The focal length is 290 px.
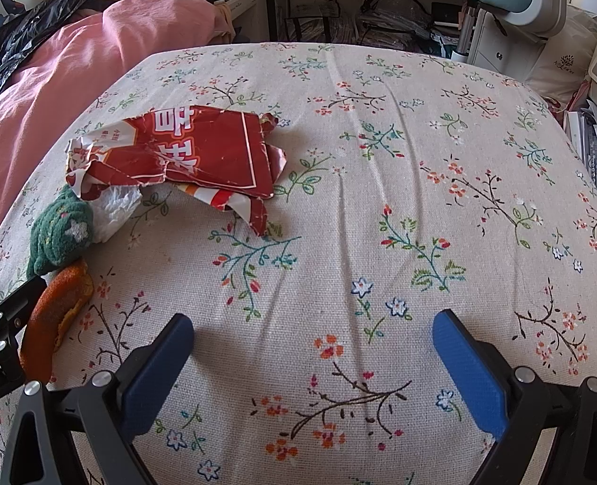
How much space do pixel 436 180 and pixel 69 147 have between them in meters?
0.21

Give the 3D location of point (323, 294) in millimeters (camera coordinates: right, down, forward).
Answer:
(10, 22, 123)

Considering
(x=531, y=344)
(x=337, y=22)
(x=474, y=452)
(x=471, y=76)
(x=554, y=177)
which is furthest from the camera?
(x=337, y=22)

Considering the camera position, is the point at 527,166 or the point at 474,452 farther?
the point at 527,166

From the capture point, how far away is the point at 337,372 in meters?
0.10

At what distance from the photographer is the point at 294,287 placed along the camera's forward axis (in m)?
0.12

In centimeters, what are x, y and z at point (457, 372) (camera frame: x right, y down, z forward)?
(5.5, 4.6, 8.4)

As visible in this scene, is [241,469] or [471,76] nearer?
[241,469]

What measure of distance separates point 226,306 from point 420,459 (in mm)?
103

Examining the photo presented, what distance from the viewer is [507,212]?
0.463ft

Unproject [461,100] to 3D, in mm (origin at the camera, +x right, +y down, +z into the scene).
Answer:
(141, -125, 205)

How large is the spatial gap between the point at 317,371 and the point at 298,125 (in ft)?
0.50

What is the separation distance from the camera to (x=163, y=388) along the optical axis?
0.255 ft

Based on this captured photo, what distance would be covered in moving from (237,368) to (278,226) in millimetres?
69

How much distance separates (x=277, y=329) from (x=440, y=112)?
0.650 ft

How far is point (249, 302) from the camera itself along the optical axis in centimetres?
12.2

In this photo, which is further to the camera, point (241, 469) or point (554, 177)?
point (554, 177)

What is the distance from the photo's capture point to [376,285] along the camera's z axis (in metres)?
0.12

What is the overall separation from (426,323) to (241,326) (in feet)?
0.26

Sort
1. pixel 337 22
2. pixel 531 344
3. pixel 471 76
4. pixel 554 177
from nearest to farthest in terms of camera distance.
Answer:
pixel 531 344
pixel 554 177
pixel 471 76
pixel 337 22

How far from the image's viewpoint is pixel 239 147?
157 mm

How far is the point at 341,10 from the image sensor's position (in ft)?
3.32

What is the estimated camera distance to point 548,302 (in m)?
0.11
